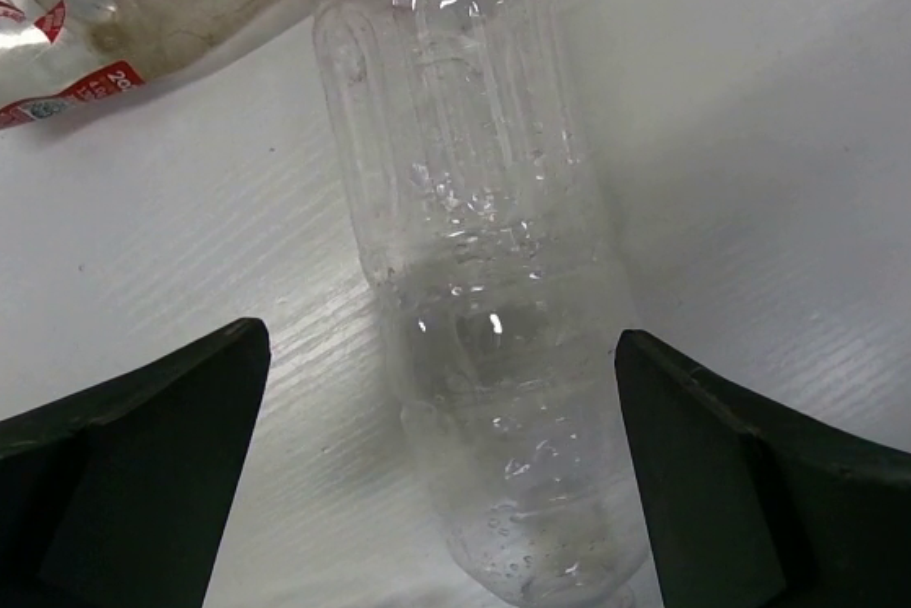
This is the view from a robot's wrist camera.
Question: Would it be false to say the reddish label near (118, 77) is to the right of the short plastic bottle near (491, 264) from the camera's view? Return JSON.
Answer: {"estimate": "yes"}

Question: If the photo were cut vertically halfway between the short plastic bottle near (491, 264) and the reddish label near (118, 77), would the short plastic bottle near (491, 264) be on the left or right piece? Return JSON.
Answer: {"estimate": "right"}

